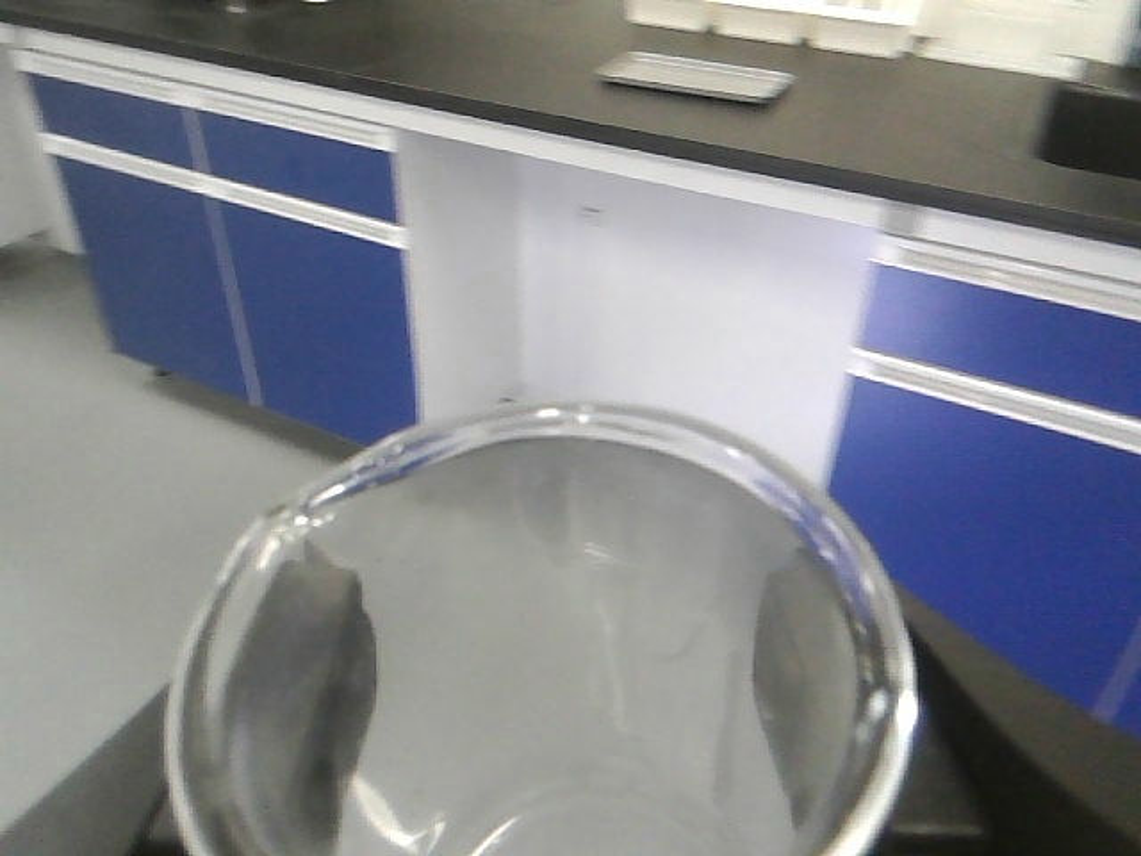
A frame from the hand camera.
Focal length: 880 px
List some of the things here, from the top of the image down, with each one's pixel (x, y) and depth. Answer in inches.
silver metal tray: [744, 84], 47.3 in
blue cabinet: [113, 120], 60.1 in
blue cabinet: [293, 163], 54.1 in
blue cabinet: [164, 304], 67.7 in
blue cabinet: [327, 314], 59.3 in
blue cabinet: [1077, 353], 37.9 in
blue cabinet: [1027, 537], 43.1 in
blue cabinet: [1129, 717], 45.1 in

